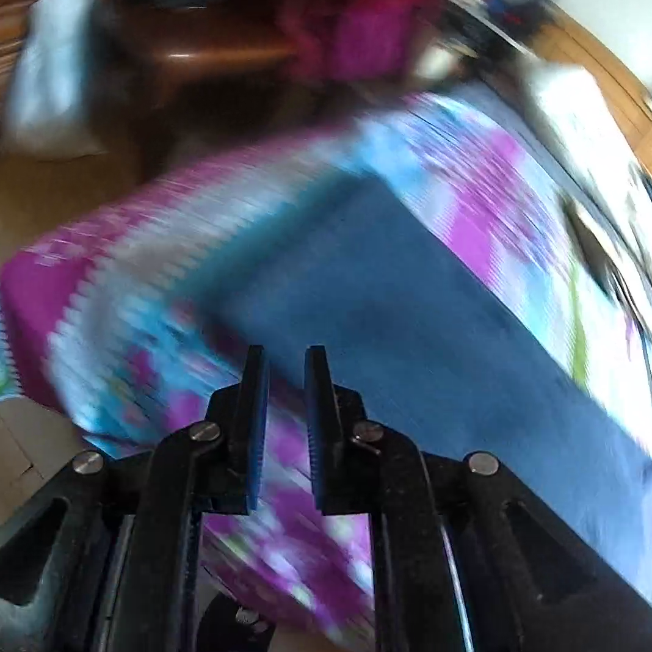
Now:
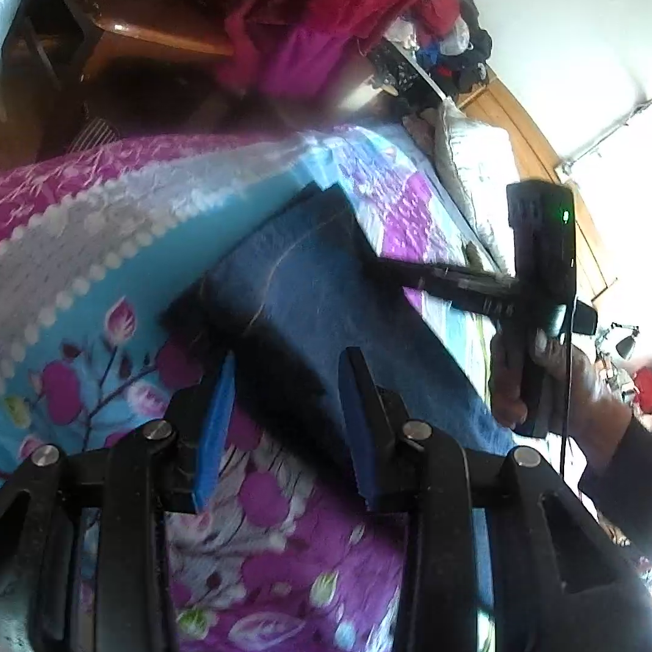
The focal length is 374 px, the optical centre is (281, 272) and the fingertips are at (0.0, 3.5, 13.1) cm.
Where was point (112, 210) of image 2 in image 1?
[175, 235]
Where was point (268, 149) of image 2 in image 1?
[326, 148]
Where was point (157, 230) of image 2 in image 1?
[214, 245]
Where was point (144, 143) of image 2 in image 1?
[204, 168]
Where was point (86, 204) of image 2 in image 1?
[154, 233]
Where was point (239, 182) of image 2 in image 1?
[291, 189]
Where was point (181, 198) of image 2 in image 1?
[234, 215]
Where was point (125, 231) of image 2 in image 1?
[188, 250]
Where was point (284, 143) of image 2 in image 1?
[343, 138]
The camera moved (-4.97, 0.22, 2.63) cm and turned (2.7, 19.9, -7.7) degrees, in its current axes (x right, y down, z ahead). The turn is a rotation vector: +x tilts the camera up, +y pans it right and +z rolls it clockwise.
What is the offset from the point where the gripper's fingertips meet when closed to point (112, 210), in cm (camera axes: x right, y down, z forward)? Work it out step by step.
Same point in image 1: (175, 235)
Lens distortion: too large to triangulate
Estimated depth ≈ 14.5 cm
Right of the camera ≈ -7.2 cm
Down from the camera ≈ -2.6 cm
Offset = (right, down, depth) - fingertips = (-7.2, -2.6, 14.5) - (0.0, 3.5, 13.1) = (-7.2, -6.1, 1.4) cm
Would closing now pinch that exact spot? no
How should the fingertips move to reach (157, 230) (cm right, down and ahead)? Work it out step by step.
Same point in image 1: (214, 245)
Lens distortion: small
With the camera's turn undone = (214, 245) rotated by (-2.7, -19.9, 7.7) degrees = (69, 241)
Shift in x = 69 - 157 = -88 px
Pixels from centre = 69 - 281 = -212 px
Depth = (focal length × move right - pixels from centre × move ahead) / shift = (374 × (-4.97) - (-212) × 2.63) / (-88) = (-1858.78 - (-557.56)) / (-88) = -1301.22 / (-88) = 14.8 cm
Right of the camera ≈ -5.1 cm
Down from the camera ≈ -1.7 cm
Offset = (right, down, depth) - fingertips = (-5.1, -1.7, 14.8) - (0.0, 3.5, 13.1) = (-5.1, -5.2, 1.7) cm
Would closing now pinch that exact spot? no
